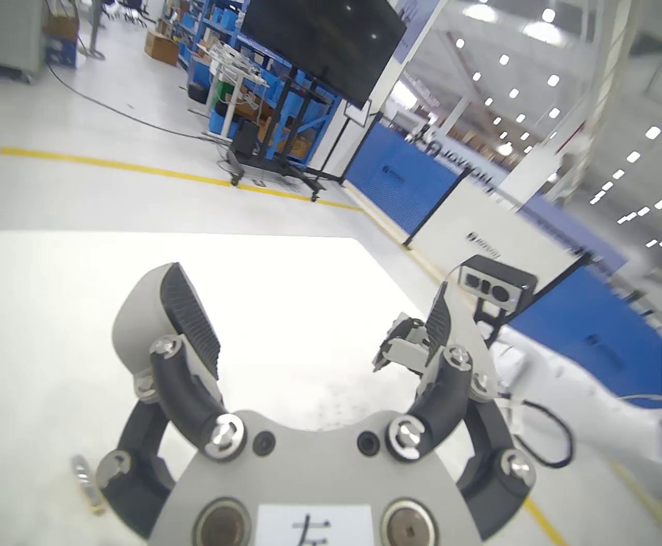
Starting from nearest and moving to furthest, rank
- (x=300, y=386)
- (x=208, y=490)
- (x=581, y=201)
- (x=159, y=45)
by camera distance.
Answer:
(x=208, y=490)
(x=300, y=386)
(x=159, y=45)
(x=581, y=201)

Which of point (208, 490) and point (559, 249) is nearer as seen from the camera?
point (208, 490)

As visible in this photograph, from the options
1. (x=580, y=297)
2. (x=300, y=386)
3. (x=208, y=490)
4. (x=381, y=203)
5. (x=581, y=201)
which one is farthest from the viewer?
(x=581, y=201)

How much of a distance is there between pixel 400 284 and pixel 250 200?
1525 mm

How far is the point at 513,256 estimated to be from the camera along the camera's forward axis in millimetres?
2384

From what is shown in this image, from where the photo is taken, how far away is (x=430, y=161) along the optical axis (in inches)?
106.62

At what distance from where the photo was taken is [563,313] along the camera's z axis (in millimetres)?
2170

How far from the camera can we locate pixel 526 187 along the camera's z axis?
21.730ft

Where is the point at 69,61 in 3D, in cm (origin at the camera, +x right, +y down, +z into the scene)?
(-266.5, -222.5, 224.8)

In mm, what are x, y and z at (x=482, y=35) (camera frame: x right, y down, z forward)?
(4271, -6348, 6012)

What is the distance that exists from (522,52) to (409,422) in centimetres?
941.5

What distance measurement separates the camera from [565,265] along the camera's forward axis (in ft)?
6.98

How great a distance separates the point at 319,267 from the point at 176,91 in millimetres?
4323

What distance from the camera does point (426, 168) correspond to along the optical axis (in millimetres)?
2750

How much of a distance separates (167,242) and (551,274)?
3.00 meters

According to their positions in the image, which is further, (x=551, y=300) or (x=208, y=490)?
(x=551, y=300)

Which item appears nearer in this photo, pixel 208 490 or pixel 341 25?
pixel 208 490

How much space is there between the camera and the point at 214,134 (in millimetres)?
2785

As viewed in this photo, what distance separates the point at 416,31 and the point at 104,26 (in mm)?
5556

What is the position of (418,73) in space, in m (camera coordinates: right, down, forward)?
(3.007, -6.247, 7.418)

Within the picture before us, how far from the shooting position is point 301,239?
63.3 centimetres

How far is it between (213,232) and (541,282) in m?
2.90

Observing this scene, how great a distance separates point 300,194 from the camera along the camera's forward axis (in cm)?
272.7
